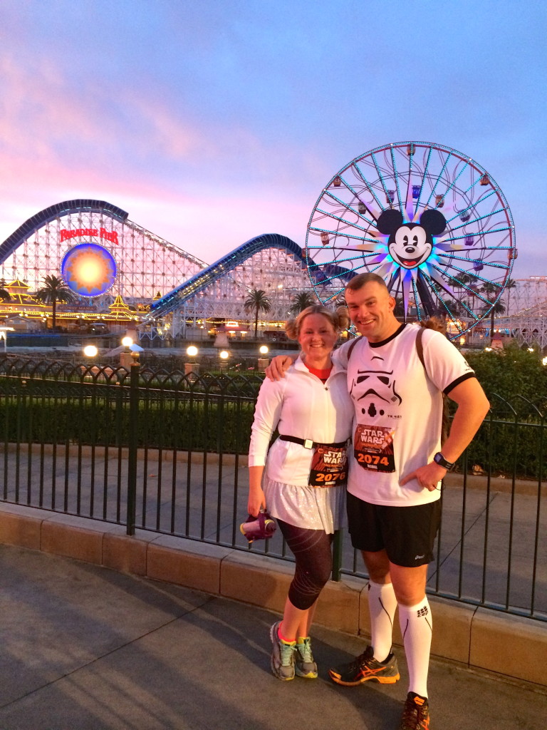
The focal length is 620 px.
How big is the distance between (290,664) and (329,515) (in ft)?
2.73

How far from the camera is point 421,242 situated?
19.5 metres

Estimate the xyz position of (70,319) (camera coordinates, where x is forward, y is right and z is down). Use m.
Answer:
(71.44, -23.53, -5.32)

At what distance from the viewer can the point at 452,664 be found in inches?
130

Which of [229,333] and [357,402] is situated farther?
[229,333]

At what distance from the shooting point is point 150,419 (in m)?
9.02

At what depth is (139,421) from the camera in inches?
349

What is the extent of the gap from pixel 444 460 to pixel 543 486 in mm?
4780

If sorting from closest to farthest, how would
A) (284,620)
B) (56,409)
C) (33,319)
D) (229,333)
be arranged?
(284,620), (56,409), (229,333), (33,319)

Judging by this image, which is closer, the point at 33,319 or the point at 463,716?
the point at 463,716

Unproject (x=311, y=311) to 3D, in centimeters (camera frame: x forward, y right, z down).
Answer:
(297, 18, -26)

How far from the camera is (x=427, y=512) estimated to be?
8.71 ft

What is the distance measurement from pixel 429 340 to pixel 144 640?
2350 millimetres

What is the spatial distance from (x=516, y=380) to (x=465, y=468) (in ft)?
17.3

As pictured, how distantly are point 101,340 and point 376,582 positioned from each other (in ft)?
119

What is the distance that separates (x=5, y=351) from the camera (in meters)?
27.9

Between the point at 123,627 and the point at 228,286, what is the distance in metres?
53.8

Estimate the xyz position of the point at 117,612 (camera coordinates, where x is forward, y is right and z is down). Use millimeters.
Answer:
(3859, -977, 1543)

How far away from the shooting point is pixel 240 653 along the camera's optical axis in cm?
338

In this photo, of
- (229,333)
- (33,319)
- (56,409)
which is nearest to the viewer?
(56,409)

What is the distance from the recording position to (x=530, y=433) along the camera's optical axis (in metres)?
7.01

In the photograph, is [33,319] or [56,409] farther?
[33,319]

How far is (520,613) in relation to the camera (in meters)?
3.36
